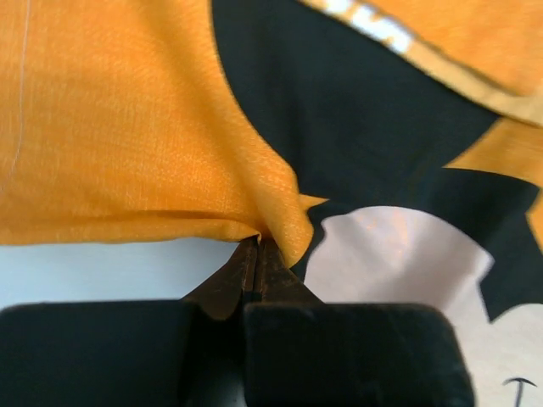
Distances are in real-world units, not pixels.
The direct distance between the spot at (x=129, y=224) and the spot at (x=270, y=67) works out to 89 millimeters.
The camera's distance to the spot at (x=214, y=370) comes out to 54 millimeters.
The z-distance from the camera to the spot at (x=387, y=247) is 153 millimeters.
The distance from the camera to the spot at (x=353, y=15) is 132 millimeters.
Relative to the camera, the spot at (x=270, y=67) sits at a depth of 135 millimeters.
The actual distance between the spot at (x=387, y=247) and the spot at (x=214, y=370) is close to 117 millimeters.
